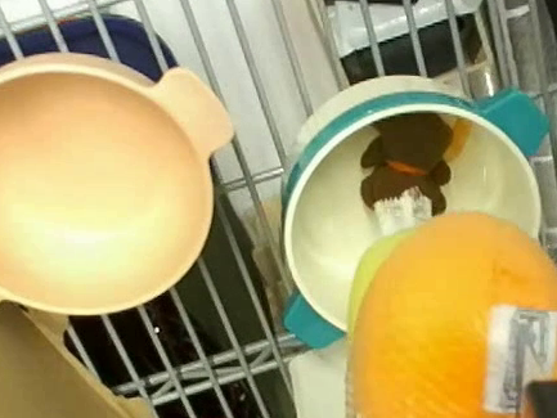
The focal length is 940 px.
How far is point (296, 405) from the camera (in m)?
0.515
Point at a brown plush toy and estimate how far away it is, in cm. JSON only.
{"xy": [407, 166], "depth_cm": 45.9}
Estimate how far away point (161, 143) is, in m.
0.423
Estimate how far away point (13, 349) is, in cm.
46.0
